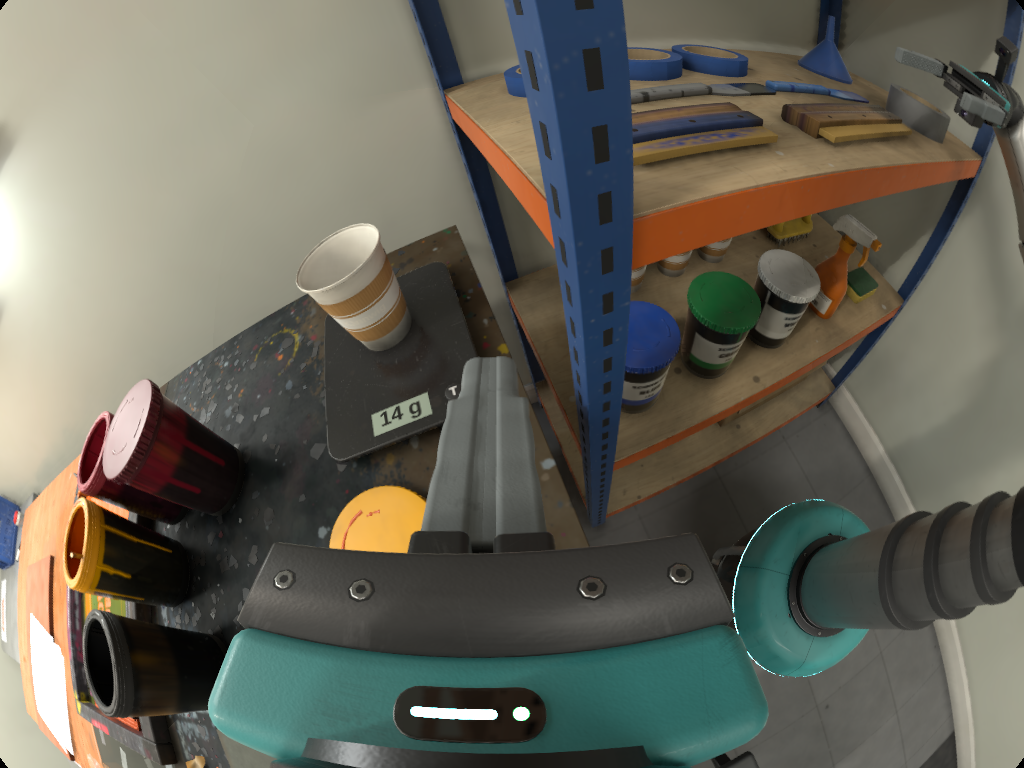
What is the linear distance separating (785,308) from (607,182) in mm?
498

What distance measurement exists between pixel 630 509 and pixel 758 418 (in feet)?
1.497

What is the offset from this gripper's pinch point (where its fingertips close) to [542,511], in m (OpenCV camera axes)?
(0.016, 0.033, -0.085)

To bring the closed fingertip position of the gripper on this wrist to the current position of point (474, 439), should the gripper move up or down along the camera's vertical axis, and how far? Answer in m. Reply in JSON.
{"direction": "down", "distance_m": 0.020}

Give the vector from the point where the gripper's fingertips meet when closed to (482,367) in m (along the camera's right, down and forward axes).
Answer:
(-0.003, -0.003, -0.014)

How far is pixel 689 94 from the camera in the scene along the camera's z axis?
0.287 metres

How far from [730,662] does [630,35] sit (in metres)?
0.735

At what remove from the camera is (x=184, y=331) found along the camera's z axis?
22.90 inches

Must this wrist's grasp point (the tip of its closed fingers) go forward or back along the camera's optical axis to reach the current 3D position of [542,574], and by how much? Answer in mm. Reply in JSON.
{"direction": "back", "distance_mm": 112}

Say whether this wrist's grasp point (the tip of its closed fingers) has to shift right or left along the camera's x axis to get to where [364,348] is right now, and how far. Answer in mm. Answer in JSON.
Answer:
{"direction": "left", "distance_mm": 152}

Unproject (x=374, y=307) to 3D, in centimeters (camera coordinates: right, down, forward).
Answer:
(-12.6, -7.0, 33.1)

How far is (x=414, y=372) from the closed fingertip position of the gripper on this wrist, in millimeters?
213

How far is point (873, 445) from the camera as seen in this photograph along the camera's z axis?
31.81 inches

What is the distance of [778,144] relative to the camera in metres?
0.223

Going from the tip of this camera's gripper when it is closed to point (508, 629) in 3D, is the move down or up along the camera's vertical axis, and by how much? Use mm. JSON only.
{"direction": "down", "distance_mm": 39}

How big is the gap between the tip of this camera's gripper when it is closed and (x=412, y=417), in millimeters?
190

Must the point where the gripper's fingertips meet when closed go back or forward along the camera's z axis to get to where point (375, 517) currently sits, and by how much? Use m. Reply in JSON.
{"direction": "forward", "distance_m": 0.131}

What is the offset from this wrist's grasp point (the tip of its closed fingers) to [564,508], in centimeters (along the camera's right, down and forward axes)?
(5.0, 10.2, 11.9)

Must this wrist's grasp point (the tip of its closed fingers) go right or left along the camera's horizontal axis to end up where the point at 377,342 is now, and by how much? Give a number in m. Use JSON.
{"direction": "left", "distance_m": 0.128}

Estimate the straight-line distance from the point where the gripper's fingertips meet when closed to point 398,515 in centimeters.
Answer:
19.2
